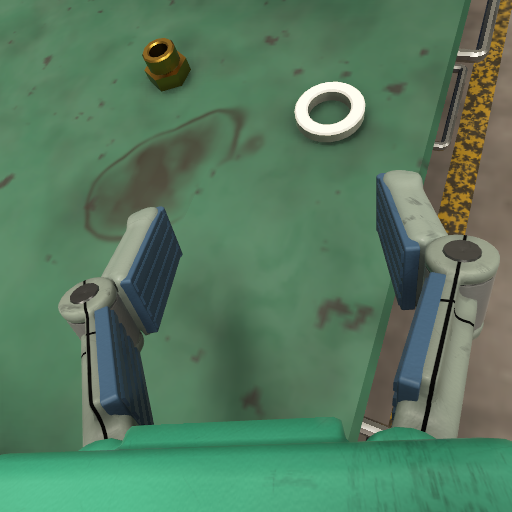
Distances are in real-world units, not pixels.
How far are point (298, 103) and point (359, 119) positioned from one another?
0.04 m

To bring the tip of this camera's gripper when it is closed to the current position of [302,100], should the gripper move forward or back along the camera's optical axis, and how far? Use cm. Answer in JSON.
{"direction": "forward", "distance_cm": 10.0}

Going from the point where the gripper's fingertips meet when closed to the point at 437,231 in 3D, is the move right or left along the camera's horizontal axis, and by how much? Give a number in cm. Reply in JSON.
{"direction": "right", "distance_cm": 4.1}

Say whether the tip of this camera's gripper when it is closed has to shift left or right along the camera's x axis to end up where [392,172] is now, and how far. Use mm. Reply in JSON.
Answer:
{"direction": "right", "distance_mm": 39}

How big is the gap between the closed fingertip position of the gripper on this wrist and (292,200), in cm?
8.7

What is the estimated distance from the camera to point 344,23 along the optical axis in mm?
257

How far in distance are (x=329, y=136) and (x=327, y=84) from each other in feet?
0.13

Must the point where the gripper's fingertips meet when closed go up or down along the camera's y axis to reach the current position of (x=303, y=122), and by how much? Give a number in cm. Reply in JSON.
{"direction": "up", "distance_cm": 7.1}

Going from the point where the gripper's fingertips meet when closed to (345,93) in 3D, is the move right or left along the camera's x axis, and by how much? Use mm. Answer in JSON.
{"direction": "right", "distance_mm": 50}

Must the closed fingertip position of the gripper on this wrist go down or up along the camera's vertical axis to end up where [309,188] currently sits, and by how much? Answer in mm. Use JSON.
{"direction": "up", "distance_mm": 30}

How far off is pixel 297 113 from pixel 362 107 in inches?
1.50

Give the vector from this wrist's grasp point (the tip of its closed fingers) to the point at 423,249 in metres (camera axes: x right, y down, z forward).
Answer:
(0.036, 0.007, -0.037)

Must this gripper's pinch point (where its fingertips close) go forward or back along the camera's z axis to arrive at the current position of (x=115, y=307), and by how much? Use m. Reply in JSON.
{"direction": "back", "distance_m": 0.028}

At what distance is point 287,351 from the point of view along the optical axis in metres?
0.18

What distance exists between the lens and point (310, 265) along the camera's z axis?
192 mm

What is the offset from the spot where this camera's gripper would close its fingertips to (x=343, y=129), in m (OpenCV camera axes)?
(0.046, -0.065, 0.085)

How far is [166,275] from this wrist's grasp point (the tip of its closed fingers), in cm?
3.9

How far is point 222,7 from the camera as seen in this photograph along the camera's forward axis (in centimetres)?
29.2

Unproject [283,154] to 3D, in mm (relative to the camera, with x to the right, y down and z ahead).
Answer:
(17, -62, 223)

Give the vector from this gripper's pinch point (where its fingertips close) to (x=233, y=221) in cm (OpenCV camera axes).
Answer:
(-1.8, -1.1, 8.5)
